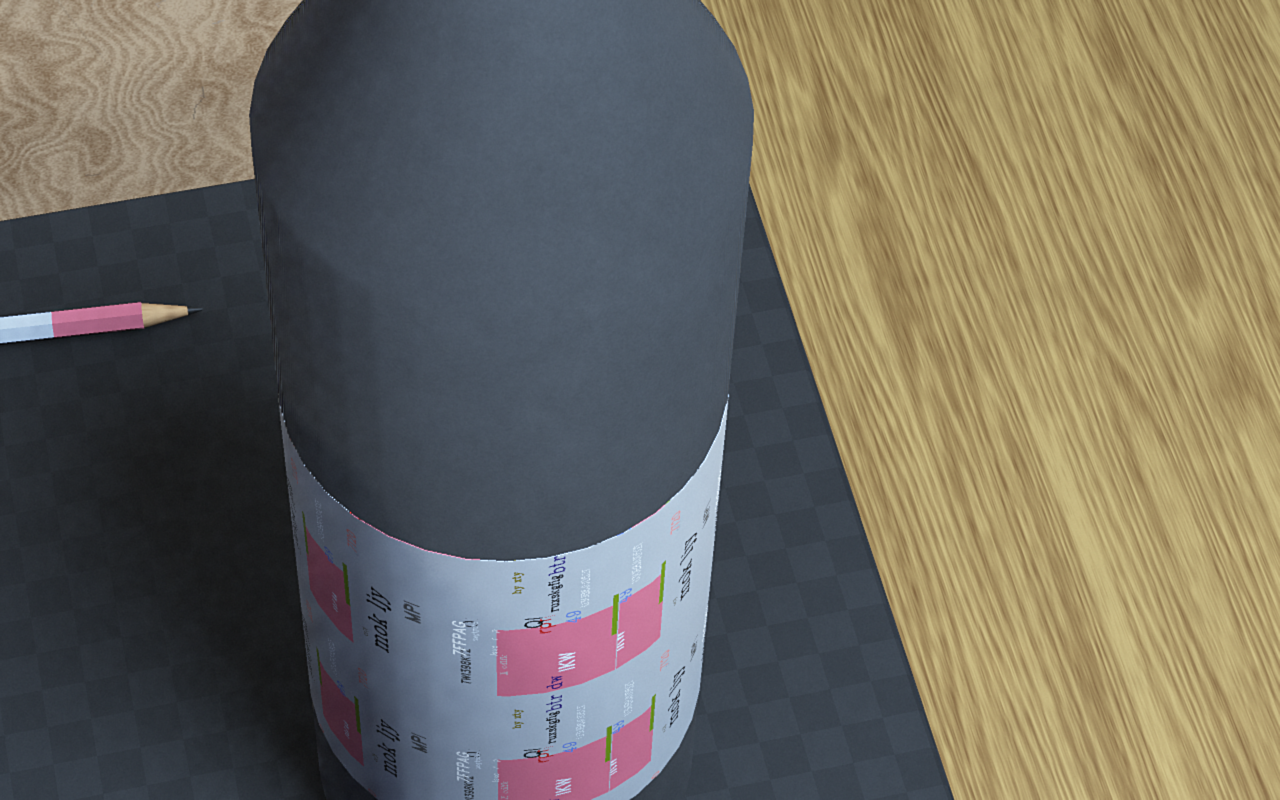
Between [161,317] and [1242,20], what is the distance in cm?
112.9

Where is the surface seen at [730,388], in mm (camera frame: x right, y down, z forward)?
(23, -3, 796)

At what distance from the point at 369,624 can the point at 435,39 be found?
15.9cm

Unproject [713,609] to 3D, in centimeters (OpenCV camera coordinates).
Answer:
(1.8, 5.1, 75.9)

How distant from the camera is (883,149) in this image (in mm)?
1741

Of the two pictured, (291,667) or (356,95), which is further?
(291,667)

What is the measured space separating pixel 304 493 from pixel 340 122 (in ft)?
0.363

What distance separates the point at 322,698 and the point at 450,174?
199mm

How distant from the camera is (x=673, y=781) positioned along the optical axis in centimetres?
70.4

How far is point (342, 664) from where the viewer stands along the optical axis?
64.4 cm

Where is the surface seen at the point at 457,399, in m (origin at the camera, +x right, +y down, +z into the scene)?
(-0.032, 0.000, 0.540)

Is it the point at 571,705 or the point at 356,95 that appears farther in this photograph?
the point at 571,705

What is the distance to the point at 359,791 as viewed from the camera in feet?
2.258

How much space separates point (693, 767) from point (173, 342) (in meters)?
0.178

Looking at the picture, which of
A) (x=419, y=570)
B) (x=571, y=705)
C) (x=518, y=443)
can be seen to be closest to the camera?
(x=518, y=443)

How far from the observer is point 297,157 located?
52.5 centimetres

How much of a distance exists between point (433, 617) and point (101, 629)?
6.78 inches

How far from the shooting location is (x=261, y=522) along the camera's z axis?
76.9 centimetres

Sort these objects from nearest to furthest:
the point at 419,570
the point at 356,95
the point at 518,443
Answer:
the point at 356,95 → the point at 518,443 → the point at 419,570

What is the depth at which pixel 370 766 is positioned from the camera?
67.2cm

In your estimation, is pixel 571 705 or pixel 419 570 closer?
pixel 419 570

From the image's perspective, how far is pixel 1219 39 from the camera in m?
1.796

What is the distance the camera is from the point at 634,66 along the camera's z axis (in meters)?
0.510
